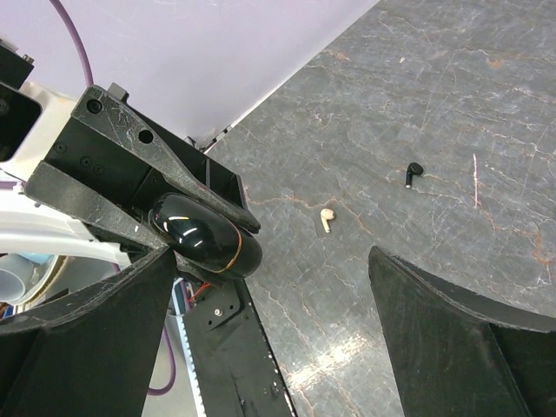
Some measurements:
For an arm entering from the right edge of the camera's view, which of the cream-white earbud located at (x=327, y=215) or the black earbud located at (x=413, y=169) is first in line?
the black earbud

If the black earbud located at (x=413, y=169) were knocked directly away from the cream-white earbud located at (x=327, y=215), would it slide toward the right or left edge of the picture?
right

